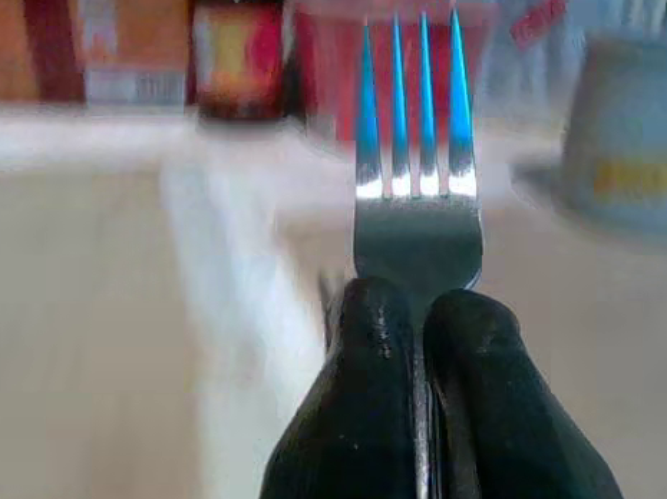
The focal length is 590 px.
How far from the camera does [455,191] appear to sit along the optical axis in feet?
0.40

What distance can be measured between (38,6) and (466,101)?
1.135 ft

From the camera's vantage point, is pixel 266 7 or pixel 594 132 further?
pixel 266 7

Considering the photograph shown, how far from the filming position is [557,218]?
0.26 metres

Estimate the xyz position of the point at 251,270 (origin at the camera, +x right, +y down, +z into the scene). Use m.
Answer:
(-0.029, 0.008, 0.211)

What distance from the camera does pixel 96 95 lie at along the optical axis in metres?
0.41

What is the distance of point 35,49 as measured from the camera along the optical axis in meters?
0.39

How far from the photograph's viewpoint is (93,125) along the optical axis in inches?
14.58

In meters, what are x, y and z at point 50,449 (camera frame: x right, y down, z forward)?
(-0.063, 0.045, 0.131)

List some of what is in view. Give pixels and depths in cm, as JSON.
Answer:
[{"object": "fork", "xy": [418, 234], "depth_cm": 11.8}]

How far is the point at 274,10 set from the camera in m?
0.36

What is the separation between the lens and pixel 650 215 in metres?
0.24

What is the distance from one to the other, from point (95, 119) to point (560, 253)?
0.980ft

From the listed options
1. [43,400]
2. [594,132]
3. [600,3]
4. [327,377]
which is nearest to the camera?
[327,377]

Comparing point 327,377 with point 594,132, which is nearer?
point 327,377

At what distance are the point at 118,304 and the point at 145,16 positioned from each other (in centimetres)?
26.7

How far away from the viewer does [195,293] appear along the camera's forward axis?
19.6cm

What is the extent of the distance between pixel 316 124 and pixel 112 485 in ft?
0.92
